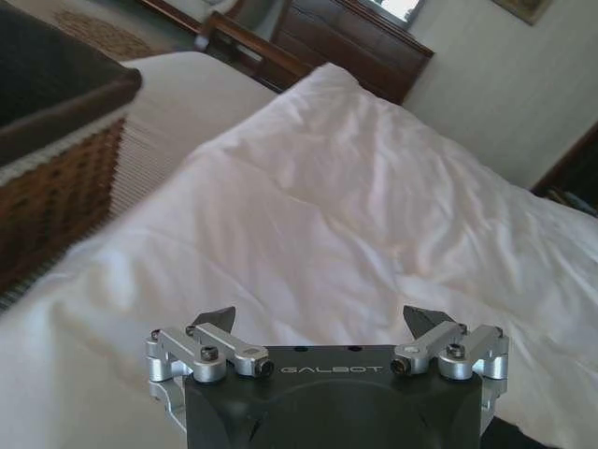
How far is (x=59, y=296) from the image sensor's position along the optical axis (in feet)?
0.730

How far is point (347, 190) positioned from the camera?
1.993ft

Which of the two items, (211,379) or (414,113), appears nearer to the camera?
(211,379)

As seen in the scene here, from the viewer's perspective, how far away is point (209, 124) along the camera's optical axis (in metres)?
0.981

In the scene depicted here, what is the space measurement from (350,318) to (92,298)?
0.766 ft

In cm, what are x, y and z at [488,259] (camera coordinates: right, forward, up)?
(33.8, 66.1, -5.4)

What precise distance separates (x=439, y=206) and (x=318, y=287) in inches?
18.59

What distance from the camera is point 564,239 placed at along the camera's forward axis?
1.184 metres

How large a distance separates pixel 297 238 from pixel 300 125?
0.349 metres

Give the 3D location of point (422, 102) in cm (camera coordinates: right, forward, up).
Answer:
(109.6, 329.2, 113.9)

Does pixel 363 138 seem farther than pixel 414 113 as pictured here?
No

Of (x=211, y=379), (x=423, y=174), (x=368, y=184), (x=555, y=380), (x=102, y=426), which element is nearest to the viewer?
(x=211, y=379)

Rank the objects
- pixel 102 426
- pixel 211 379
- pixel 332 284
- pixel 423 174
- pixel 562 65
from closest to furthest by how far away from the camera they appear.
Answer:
pixel 211 379, pixel 102 426, pixel 332 284, pixel 423 174, pixel 562 65

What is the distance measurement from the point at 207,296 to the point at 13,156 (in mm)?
189

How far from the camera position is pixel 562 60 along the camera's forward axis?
9.675ft

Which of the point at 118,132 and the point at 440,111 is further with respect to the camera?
the point at 440,111

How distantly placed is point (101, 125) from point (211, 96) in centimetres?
78.7

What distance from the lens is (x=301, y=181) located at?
0.519 meters

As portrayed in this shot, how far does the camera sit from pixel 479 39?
9.797ft

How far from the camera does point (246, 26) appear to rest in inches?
112.46

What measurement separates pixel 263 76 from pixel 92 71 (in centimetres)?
270.8

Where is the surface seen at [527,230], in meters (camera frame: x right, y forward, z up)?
(0.626, 1.010, -0.003)

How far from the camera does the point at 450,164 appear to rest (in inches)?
46.71
